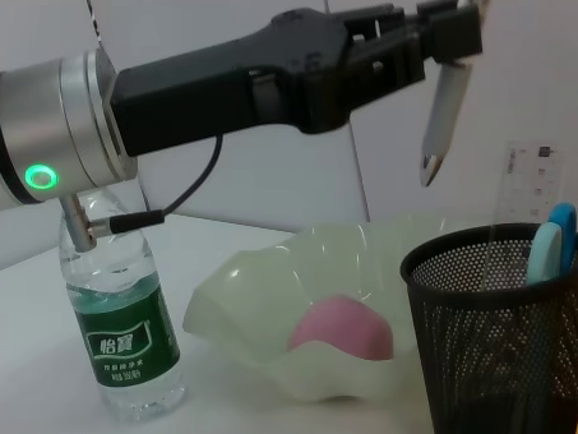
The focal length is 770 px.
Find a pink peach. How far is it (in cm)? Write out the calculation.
Position in the image: (342, 324)
Endpoints: (300, 320), (392, 333)
Size in the image = √((392 − 300)² + (333 − 320)²) = 93 px
Actual size ≈ 5.6 cm
Distance = focal length × actual size / size in the image = 770 × 5.6 / 93 = 46.4 cm
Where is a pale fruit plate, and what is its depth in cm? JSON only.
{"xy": [259, 306], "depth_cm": 57.1}
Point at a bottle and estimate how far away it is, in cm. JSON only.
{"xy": [123, 338], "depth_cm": 48.5}
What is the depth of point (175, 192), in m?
0.961
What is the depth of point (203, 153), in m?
0.875
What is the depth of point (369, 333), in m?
0.459
